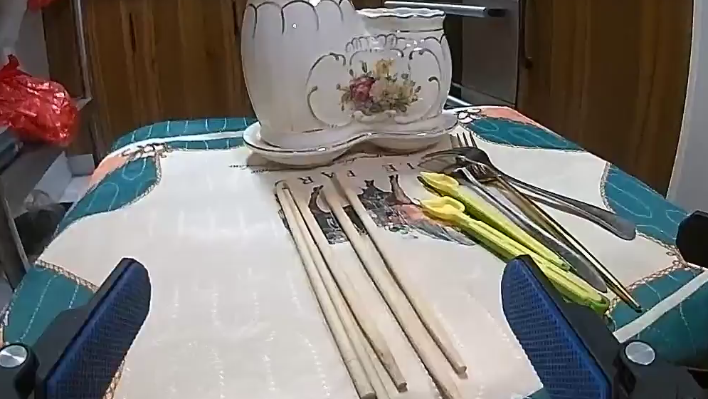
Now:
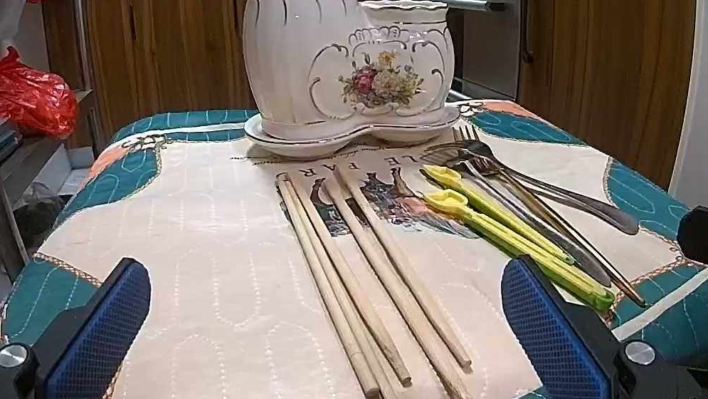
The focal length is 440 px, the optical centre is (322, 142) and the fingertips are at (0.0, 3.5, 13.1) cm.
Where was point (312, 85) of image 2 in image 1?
[309, 94]
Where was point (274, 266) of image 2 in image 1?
[272, 274]
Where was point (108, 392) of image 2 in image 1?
[108, 397]
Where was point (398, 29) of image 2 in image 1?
[395, 37]
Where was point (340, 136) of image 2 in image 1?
[338, 144]
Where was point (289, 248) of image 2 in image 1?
[287, 256]
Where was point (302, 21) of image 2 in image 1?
[300, 29]
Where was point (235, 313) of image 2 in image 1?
[234, 320]
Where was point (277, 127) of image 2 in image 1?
[275, 135]
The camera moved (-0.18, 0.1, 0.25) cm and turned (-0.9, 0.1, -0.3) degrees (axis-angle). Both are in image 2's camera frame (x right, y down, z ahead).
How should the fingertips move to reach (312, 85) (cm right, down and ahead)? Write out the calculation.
Same point in image 1: (309, 94)
Lens distortion: small
Without the rotation = (309, 94) rotated by (0.9, -0.1, 0.3) degrees = (308, 87)
Disparity in x = 308 - 312 = -4 px, too small to triangulate
Depth ≈ 31.1 cm
Right of the camera = (x - centre x) * depth / focal length = (312 - 322) * 31.1 / 440 = -0.7 cm
Down from the camera = (y - centre y) * depth / focal length = (85 - 142) * 31.1 / 440 = -4.0 cm
From the fingertips = (right, down, depth) - fingertips = (-0.7, -4.0, 31.1) - (0.0, 3.5, 13.1) = (-0.7, -7.5, 18.0) cm
Between the fingers? no
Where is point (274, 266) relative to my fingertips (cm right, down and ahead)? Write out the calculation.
Same point in image 1: (272, 274)
Lens distortion: small
Without the rotation = (272, 274) rotated by (0.9, -0.1, 0.3) degrees = (271, 266)
Disparity in x = 271 - 274 = -3 px, too small to triangulate
Depth ≈ 21.4 cm
Right of the camera ≈ -2.4 cm
Down from the camera ≈ 6.2 cm
From the fingertips = (right, down, depth) - fingertips = (-2.4, 6.2, 21.4) - (0.0, 3.5, 13.1) = (-2.4, 2.7, 8.3) cm
Between the fingers? no
